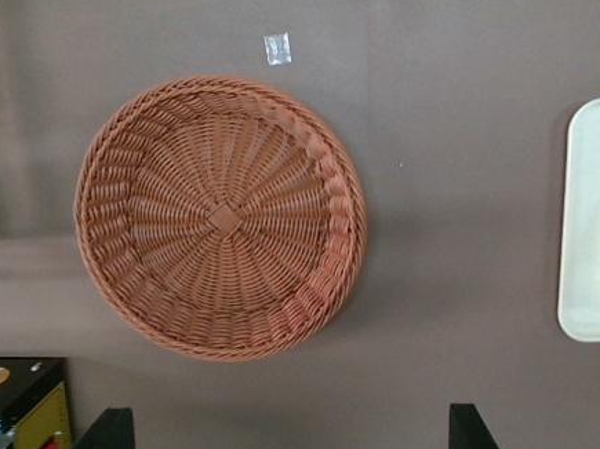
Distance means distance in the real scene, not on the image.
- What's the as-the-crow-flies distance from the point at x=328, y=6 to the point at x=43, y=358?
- 51.6 cm.
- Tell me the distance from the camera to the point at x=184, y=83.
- 51.4 cm.
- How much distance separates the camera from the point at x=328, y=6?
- 54.5 cm.
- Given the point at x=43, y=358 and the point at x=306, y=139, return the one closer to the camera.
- The point at x=306, y=139.
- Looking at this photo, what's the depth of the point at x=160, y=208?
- 58.9 cm.
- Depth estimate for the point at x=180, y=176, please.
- 58.1 cm.
